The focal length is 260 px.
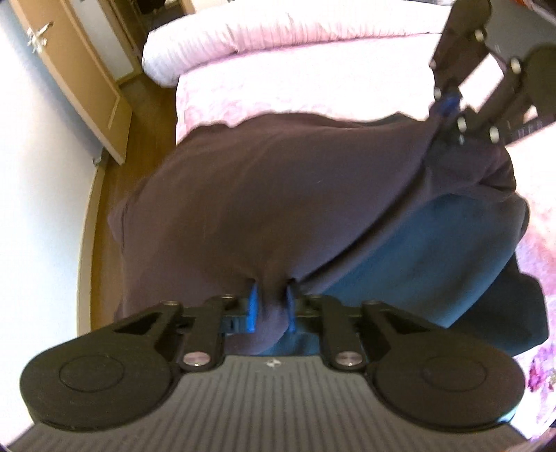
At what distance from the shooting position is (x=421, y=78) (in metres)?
0.389

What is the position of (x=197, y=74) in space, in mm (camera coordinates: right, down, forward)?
(-177, -344, 488)

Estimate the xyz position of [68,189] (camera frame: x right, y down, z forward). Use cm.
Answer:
(-94.8, -17.5, 89.2)

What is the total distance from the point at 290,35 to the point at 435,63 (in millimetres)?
441

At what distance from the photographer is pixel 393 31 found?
48.5 centimetres

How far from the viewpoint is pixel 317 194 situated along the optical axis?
0.562 feet

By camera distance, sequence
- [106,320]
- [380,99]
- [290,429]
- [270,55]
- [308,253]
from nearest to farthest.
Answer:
[290,429]
[308,253]
[380,99]
[270,55]
[106,320]

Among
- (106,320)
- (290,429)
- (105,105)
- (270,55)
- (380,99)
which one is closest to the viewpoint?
(290,429)

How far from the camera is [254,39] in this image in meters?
0.463

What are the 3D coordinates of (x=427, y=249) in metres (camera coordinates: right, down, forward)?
(0.125, 0.018, 0.188)

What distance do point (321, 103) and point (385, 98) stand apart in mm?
112

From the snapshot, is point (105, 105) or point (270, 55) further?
point (105, 105)

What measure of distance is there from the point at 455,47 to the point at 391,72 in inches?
12.72

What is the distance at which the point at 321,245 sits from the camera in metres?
0.157

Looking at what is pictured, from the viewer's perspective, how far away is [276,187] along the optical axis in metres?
0.182

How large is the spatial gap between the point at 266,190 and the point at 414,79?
428mm

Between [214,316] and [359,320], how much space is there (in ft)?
0.169

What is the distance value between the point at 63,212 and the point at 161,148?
1.865ft

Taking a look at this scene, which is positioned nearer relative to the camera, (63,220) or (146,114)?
(63,220)

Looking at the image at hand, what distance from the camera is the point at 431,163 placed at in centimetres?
16.8

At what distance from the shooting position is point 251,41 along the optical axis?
18.37 inches

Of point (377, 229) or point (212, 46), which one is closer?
point (377, 229)

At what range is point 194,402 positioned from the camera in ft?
0.145
